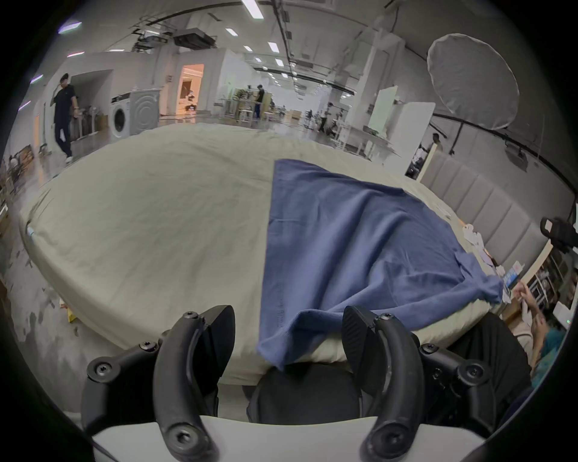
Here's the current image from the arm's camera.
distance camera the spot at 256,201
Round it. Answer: Maybe 27 cm.
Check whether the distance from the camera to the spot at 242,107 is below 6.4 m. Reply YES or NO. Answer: YES
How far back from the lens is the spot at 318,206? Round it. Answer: 29 cm from the camera.
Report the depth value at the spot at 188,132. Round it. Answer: About 59 cm from the camera.
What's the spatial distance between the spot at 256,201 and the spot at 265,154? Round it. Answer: Around 29 cm, point to point.
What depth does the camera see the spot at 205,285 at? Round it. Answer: Depth: 14 cm.
